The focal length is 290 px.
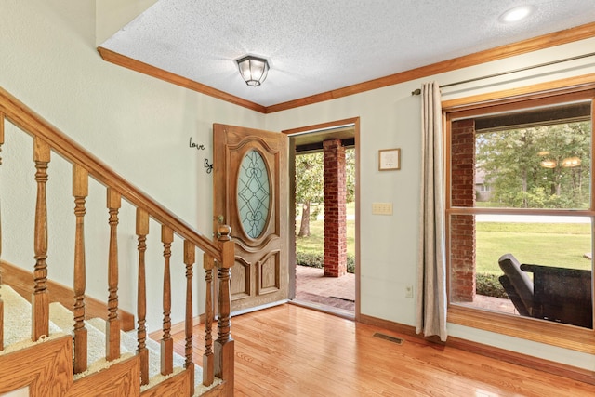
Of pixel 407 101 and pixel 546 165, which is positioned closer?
pixel 546 165

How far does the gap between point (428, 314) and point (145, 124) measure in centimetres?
308

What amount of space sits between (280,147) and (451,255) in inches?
88.5

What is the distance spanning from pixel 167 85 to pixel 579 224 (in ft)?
12.2

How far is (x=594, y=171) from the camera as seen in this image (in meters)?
2.17

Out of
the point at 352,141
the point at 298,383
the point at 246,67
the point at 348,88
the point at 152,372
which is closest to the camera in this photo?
the point at 152,372

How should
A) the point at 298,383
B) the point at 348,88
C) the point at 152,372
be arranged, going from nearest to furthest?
the point at 152,372 → the point at 298,383 → the point at 348,88

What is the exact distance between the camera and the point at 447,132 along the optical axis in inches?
109

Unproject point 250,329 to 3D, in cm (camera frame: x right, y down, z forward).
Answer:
(-48, 133, 297)

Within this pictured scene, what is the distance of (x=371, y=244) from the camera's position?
3.11 m

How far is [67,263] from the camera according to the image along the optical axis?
2.21 m

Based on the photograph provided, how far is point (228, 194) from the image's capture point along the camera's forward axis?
3.25 meters

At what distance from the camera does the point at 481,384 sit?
82.4 inches

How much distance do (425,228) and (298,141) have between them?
3.31 metres

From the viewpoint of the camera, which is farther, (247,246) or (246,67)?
(247,246)

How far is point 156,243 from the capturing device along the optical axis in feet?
8.97

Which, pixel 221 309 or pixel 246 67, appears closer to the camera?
pixel 221 309

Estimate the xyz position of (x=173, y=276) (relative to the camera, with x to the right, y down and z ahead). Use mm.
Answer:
(-1219, 767, 2885)

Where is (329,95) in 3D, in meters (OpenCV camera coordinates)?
(0.37, -1.18, 3.37)

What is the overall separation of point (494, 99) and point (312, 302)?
2960 millimetres

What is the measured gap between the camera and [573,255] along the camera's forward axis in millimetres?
2318

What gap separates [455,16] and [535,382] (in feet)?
8.66

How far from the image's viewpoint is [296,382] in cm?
211
